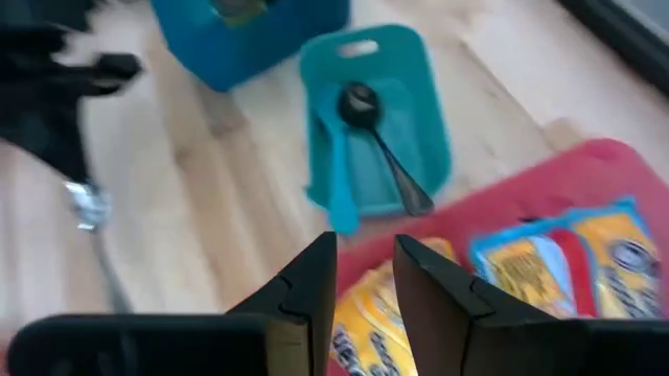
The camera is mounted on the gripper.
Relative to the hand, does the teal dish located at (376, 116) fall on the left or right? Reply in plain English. For the teal dish located at (376, 116), it's right.
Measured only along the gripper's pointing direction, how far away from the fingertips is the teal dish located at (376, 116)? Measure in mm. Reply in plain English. 205 millimetres from the fingertips.
